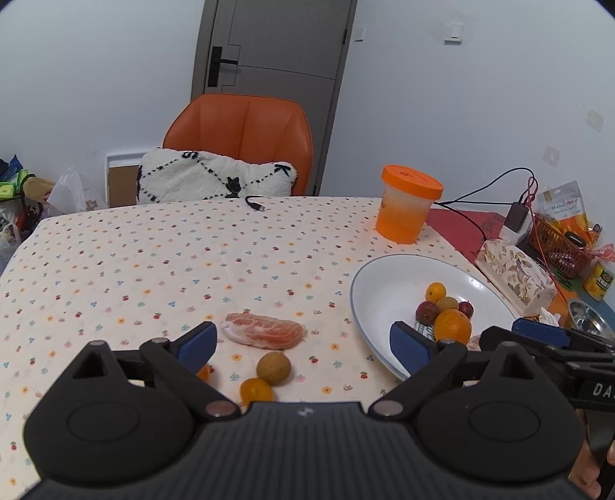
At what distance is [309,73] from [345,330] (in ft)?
5.486

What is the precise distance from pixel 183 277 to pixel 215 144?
0.682m

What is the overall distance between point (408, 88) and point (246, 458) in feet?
4.602

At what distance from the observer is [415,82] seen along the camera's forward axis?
1041 mm

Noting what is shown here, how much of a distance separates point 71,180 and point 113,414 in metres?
1.576

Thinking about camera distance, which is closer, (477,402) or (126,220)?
(477,402)

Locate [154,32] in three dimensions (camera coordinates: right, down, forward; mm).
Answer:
(-786, -1171, 992)

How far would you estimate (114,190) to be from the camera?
1298 mm

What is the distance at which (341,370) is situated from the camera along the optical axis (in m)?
0.232

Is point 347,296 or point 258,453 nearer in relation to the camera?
point 258,453

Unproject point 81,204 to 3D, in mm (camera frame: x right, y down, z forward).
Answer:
(-1135, -265, 1108)

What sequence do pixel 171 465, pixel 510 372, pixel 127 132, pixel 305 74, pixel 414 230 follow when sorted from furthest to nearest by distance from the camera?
pixel 305 74 > pixel 127 132 > pixel 414 230 > pixel 510 372 > pixel 171 465

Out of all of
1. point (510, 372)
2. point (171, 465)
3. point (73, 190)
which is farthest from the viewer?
point (73, 190)

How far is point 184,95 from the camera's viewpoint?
128.6 cm

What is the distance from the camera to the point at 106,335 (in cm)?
20.8

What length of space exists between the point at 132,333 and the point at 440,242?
0.478m

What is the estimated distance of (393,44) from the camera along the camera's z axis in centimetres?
109.2

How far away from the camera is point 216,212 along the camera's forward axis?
431 mm

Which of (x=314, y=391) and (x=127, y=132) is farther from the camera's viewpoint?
(x=127, y=132)

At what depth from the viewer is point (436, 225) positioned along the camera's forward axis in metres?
0.533

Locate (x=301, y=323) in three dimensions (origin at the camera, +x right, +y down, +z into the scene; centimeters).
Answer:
(-0.3, 6.4, 27.1)

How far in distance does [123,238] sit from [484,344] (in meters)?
0.419

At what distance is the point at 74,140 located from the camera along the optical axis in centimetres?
111.4
